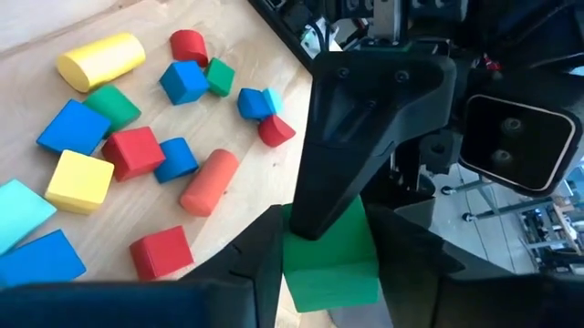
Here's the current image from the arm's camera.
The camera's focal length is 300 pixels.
<question>Knock the yellow block near (89, 65) into the green cube near (220, 73): which way does the green cube near (220, 73) go on camera, right or left?</question>
<answer>right</answer>
<question>Moving sideways, through which edge could the yellow cube near (76, 192) leave the frame after the shorter trip: left or right?</question>
<answer>left</answer>
<question>Suppose a gust pushed the green cube near (220, 73) leftward in the camera's view. Would that bring it nearer to the yellow block near (89, 65) side to side?</question>
<answer>yes</answer>
<question>If the green cube near (220, 73) and the yellow cube near (76, 192) were slid sideways until both sat on one line of sight from the camera, which would block the view of the other, the green cube near (220, 73) or the yellow cube near (76, 192)?</question>
<answer>the yellow cube</answer>
<question>Would turning the camera right swing it away from or toward the yellow cube near (76, 192)?</question>
<answer>away from</answer>
<question>Suppose a cable pulls the yellow cube near (76, 192) and the green cube near (220, 73) toward the lens at the same speed. Does the yellow cube near (76, 192) arrive first?</question>
<answer>yes</answer>
